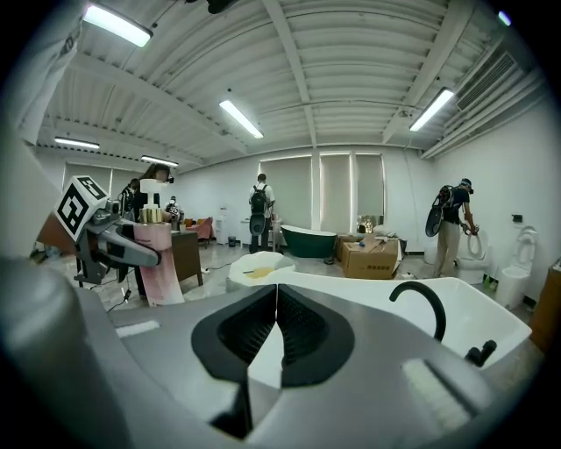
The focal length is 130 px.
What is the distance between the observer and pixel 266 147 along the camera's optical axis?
3.216 m

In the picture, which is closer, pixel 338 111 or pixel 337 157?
pixel 338 111

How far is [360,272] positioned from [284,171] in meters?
2.892

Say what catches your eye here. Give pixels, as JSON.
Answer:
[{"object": "held bottle", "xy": [162, 265]}]

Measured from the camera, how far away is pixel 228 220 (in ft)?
12.575

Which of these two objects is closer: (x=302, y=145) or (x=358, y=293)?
(x=358, y=293)

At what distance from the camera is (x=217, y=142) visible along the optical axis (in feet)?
9.768

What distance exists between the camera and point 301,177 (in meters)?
3.308

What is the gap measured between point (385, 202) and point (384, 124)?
67.94 inches

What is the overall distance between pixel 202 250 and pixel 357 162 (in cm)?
439.6

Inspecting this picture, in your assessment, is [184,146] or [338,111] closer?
[338,111]

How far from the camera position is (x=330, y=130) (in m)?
2.488

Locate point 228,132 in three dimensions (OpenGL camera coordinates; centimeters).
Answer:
(-93.9, 160.4, -213.9)

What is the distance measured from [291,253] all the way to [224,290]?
174.7 centimetres

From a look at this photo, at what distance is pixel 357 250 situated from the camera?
1.746 m

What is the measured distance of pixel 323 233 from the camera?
2.760m

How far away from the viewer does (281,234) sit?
3311 millimetres

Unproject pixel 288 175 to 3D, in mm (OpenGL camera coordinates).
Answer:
(267, 1135, -3403)
